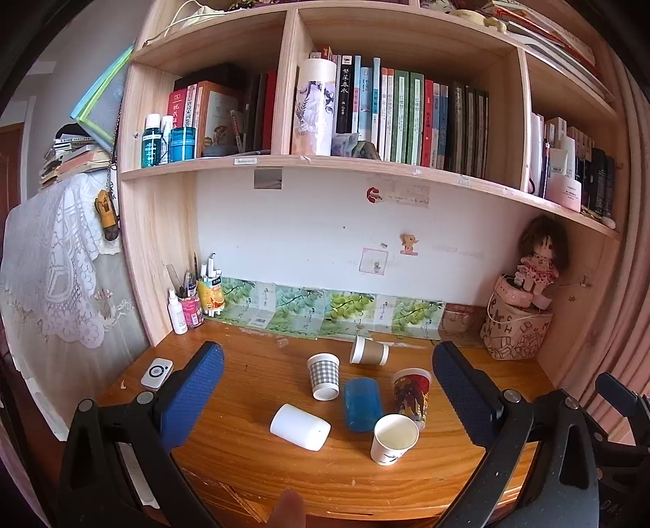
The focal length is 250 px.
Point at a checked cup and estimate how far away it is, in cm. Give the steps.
Position in the image: (323, 376)
Opposite edges: (309, 377), (339, 377)
Apparent size = 339 − 309 = 30 px
Real size ≈ 6.1 cm
Depth = focal length × real size / apparent size = 250 × 6.1 / 30 = 50.8 cm
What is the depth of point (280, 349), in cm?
62.0
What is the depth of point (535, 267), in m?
0.511
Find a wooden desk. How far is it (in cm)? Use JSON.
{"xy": [252, 459], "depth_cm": 32.5}
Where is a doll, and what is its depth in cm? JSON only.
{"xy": [540, 265], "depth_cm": 50.6}
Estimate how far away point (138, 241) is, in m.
0.473
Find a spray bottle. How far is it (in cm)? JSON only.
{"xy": [178, 311], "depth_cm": 60.5}
